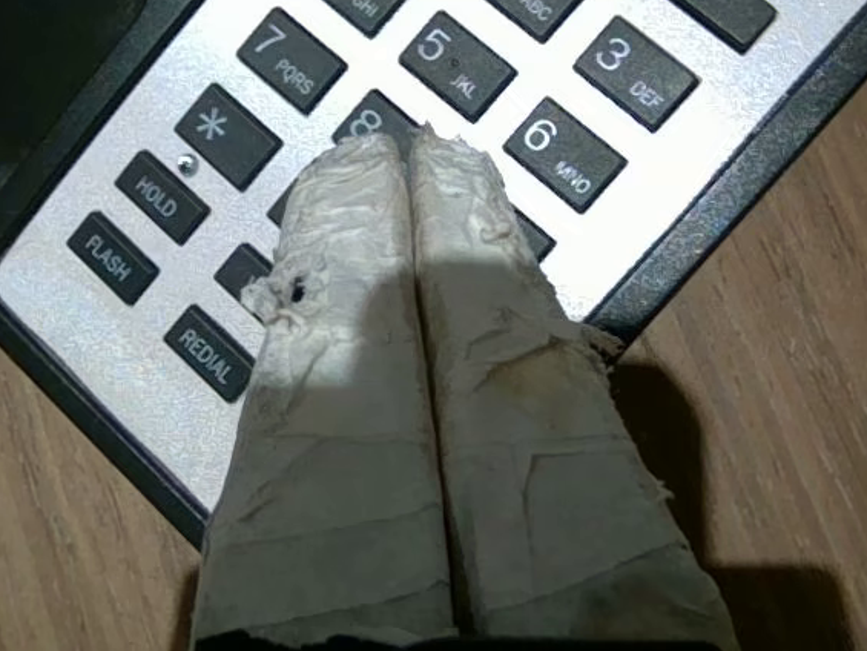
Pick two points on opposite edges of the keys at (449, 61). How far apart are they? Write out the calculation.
Actual size ≈ 1.4 cm
Edges: (419, 35), (494, 98)
Apparent size = √((494 - 419)² + (98 - 35)²) = 98 px
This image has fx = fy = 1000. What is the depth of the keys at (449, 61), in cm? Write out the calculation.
Depth = focal length × actual size / apparent size = 1000 × 1.4 / 98 = 14.3 cm
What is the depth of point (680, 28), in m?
0.14
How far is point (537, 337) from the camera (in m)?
0.08
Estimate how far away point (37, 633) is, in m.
0.18
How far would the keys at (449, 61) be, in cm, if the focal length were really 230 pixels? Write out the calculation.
Depth = focal length × actual size / apparent size = 230 × 1.4 / 98 = 3.3 cm
